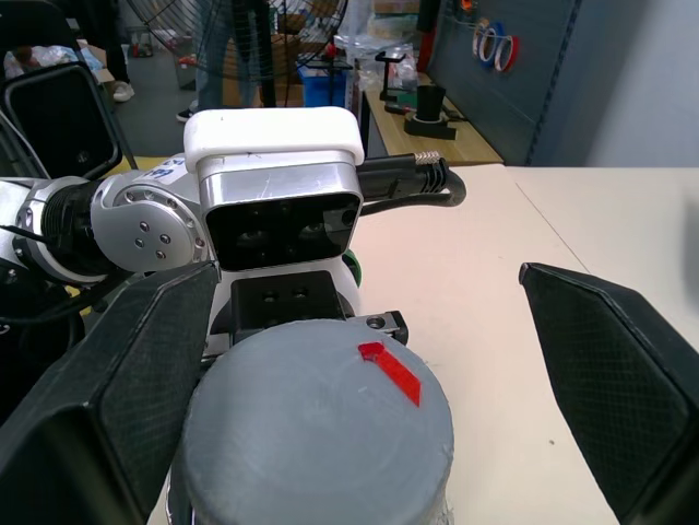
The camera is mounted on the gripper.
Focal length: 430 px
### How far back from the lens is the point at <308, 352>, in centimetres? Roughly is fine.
9 centimetres

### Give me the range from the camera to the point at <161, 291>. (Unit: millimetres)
71 millimetres

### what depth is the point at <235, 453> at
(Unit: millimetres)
73 millimetres

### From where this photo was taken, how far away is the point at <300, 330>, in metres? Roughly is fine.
0.09 metres

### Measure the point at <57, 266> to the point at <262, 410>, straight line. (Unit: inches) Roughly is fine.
10 inches

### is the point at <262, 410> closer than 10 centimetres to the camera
yes

